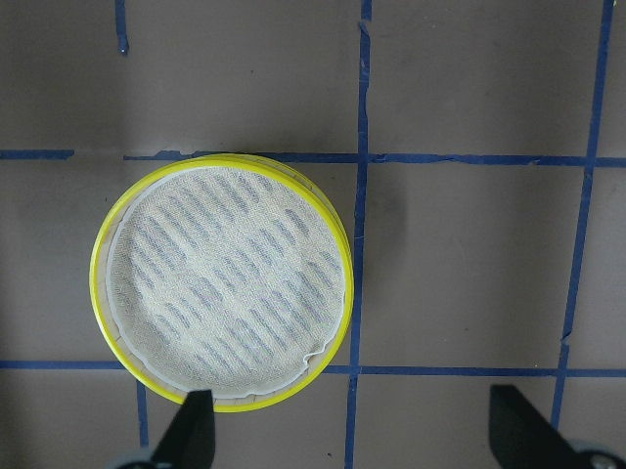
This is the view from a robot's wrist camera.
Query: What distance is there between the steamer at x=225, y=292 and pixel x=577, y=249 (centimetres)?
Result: About 37.1 centimetres.
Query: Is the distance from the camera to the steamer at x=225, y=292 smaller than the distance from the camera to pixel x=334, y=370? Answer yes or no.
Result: Yes.
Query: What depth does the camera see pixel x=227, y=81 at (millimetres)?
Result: About 457 millimetres.
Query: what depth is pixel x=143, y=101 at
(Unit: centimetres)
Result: About 46.2 centimetres.
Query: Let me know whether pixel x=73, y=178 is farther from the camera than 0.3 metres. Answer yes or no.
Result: Yes.
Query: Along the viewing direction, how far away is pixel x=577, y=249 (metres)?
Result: About 0.486 metres.
